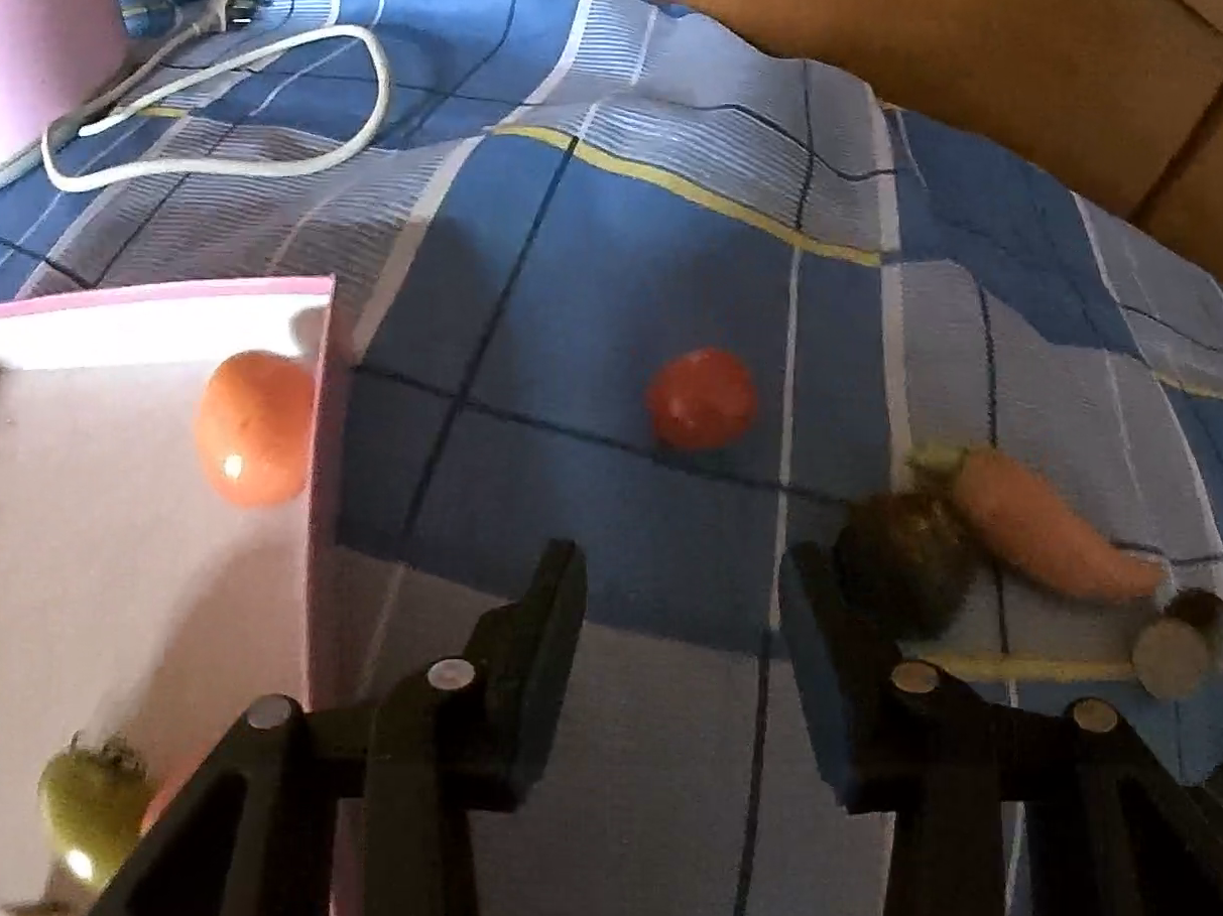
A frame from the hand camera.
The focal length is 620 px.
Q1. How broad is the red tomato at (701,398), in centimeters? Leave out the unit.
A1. 3.1

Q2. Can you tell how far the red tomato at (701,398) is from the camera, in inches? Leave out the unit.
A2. 6.5

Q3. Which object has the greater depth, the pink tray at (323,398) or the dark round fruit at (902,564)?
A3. dark round fruit

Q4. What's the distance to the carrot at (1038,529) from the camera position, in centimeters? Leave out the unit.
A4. 16.0

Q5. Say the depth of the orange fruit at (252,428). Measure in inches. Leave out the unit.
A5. 4.5

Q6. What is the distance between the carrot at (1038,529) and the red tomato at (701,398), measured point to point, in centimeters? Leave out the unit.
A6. 10.9

